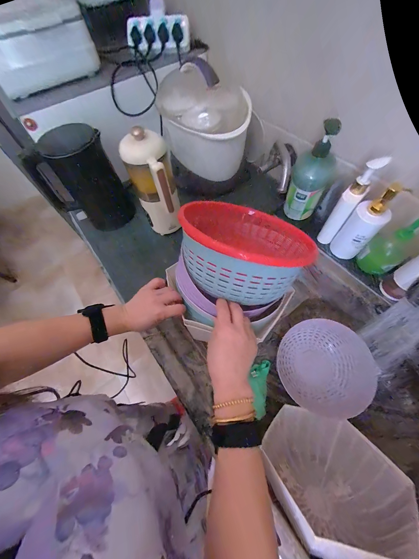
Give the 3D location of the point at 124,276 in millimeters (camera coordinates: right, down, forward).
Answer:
(-331, -13, 814)

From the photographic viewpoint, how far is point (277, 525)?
367 mm

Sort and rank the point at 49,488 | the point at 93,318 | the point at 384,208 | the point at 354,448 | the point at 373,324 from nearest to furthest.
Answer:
the point at 49,488, the point at 93,318, the point at 384,208, the point at 354,448, the point at 373,324

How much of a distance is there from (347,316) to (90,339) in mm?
691

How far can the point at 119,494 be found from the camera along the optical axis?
172 mm

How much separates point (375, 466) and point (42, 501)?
2.156 ft

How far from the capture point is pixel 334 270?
0.634 metres

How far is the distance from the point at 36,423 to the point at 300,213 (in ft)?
2.167

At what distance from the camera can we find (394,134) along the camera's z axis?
2.295ft

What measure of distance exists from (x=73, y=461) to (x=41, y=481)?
23 mm

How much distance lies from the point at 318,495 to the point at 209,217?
0.691m

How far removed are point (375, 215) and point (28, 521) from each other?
0.676 m

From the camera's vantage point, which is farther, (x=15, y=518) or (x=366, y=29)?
(x=366, y=29)

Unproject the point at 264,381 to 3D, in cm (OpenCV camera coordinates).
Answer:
(16.9, 31.2, 63.5)

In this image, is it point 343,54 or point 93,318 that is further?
point 343,54

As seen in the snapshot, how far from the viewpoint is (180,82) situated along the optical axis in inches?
24.00

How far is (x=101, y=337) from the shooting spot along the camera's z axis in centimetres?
37.0

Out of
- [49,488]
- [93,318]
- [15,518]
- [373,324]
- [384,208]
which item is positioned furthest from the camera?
[373,324]

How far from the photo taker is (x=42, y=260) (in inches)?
62.64

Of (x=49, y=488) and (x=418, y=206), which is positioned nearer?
(x=49, y=488)

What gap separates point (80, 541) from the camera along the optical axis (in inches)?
5.44

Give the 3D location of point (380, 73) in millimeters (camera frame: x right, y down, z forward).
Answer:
(508, -612, 619)

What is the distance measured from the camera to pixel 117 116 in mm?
736
